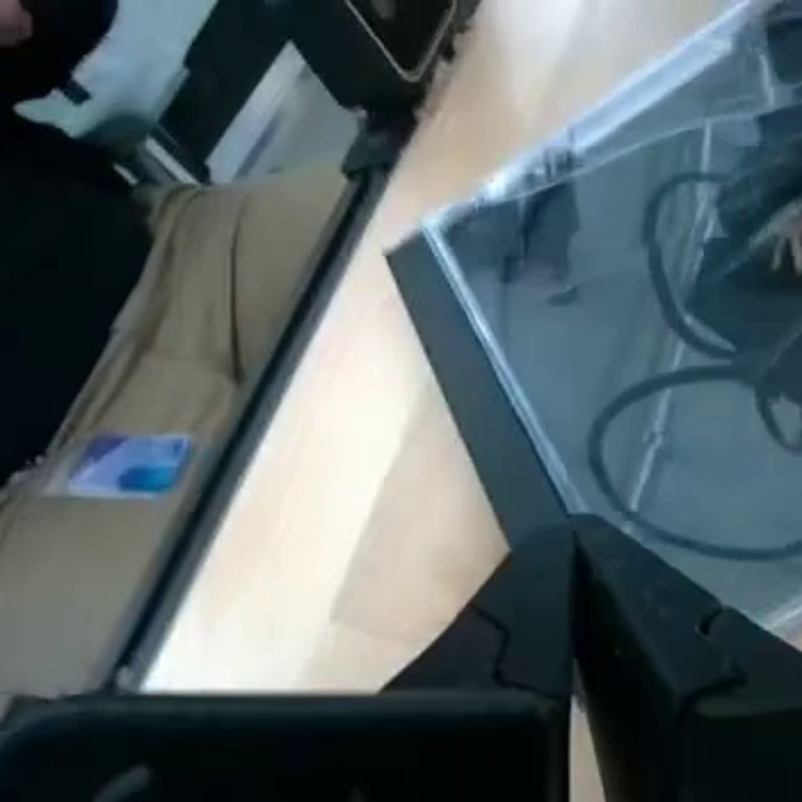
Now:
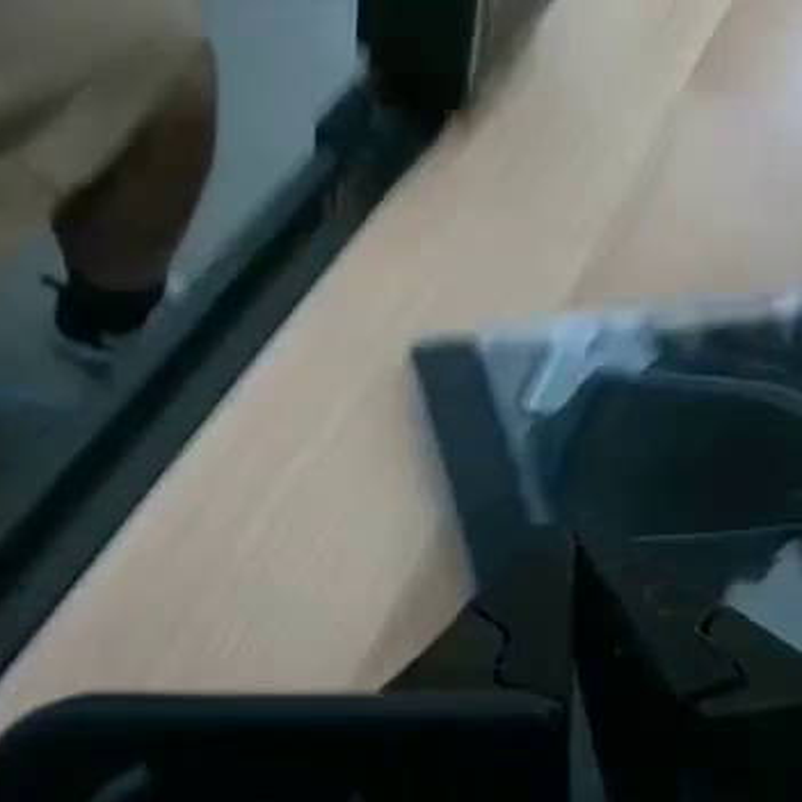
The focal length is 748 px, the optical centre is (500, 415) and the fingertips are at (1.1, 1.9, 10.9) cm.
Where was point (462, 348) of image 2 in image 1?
[418, 239]
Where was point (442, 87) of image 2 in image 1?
[406, 99]
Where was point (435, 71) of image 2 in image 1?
[386, 89]
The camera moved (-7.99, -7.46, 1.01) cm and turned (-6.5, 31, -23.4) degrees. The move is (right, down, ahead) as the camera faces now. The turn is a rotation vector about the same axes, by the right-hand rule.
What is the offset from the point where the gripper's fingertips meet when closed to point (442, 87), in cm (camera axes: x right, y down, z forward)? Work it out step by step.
Match in image 1: (406, 99)
Lens distortion: small
With the camera's turn undone = (406, 99) rotated by (6.5, -31, 23.4) degrees = (117, -193)
Shift in x = 117 − 442 = -325 px
Pixels from centre = 117 − 500 = -383 px
Depth = (focal length × move right − pixels from centre × move ahead) / shift = (748 × (-7.99) − (-383) × 1.01) / (-325) = (-5976.52 − (-386.83)) / (-325) = -5589.69 / (-325) = 17.2 cm
Right of the camera = (x − centre x) × depth / focal length = (442 − 500) × 17.2 / 748 = -1.3 cm
Down from the camera = (y − centre y) × depth / focal length = (87 − 415) × 17.2 / 748 = -7.5 cm
Offset = (right, down, depth) − fingertips = (-1.3, -7.5, 17.2) − (1.1, 1.9, 10.9) = (-2.4, -9.4, 6.3) cm
Between the fingers? no
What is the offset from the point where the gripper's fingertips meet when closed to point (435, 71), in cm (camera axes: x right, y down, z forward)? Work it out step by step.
Match in image 1: (386, 89)
Lens distortion: small
With the camera's turn undone = (386, 89) rotated by (6.5, -31, 23.4) degrees = (95, -225)
Shift in x = 95 − 435 = -340 px
Pixels from centre = 95 − 500 = -405 px
Depth = (focal length × move right − pixels from centre × move ahead) / shift = (748 × (-7.99) − (-405) × 1.01) / (-340) = (-5976.52 − (-409.05)) / (-340) = -5567.47 / (-340) = 16.4 cm
Right of the camera = (x − centre x) × depth / focal length = (435 − 500) × 16.4 / 748 = -1.4 cm
Down from the camera = (y − centre y) × depth / focal length = (71 − 415) × 16.4 / 748 = -7.5 cm
Offset = (right, down, depth) − fingertips = (-1.4, -7.5, 16.4) − (1.1, 1.9, 10.9) = (-2.5, -9.4, 5.5) cm
Between the fingers? no
